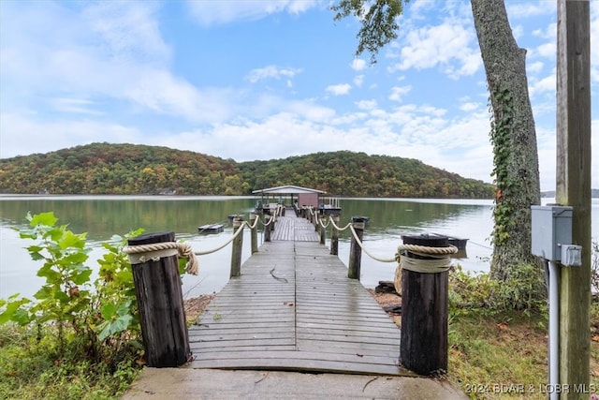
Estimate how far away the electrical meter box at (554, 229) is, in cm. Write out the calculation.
Edge pixels: (551, 204), (551, 260)
Actual size ≈ 25.5 cm
Apparent size = 260 − 204 = 56 px
Focal length ≈ 300 px
Distance from the camera = focal length × actual size / apparent size = 300 × 25.5 / 56 = 136.6 cm
